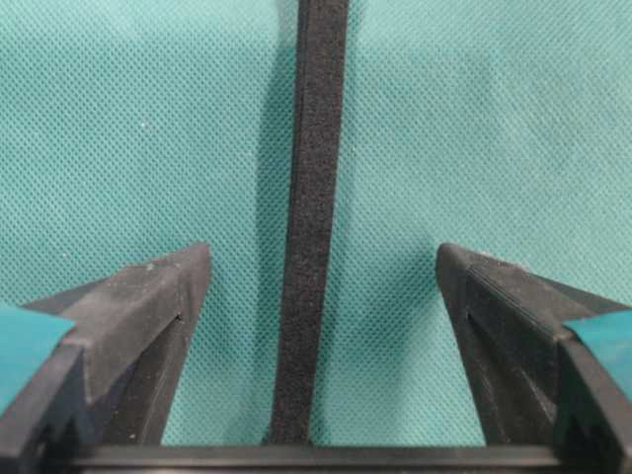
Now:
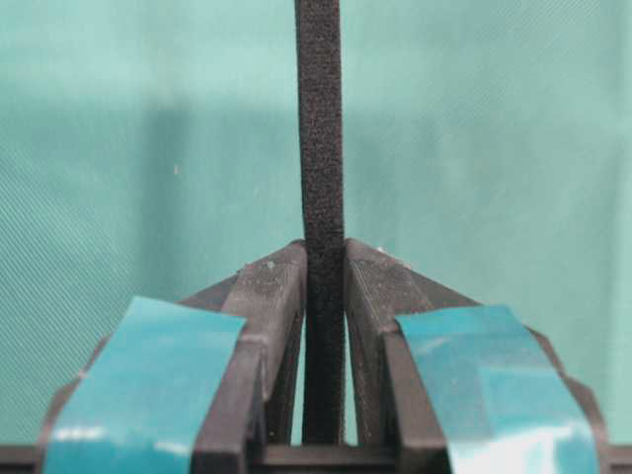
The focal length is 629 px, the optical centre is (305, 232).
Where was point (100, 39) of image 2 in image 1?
out of view
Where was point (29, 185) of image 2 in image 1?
out of view
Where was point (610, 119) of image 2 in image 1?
out of view
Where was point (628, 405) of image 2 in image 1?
out of view
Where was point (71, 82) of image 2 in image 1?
out of view
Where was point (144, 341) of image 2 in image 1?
out of view
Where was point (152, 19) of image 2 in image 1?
out of view
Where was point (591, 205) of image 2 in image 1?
out of view
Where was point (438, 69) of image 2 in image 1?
out of view
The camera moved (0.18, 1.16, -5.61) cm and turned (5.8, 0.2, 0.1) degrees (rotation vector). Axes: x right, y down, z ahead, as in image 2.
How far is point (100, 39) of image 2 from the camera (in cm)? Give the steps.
Match in image 1: out of view, so can't triangulate
Estimated depth ≈ 23.3 cm
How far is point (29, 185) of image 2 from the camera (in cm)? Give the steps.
Match in image 1: out of view, so can't triangulate
Estimated depth ≈ 22.8 cm
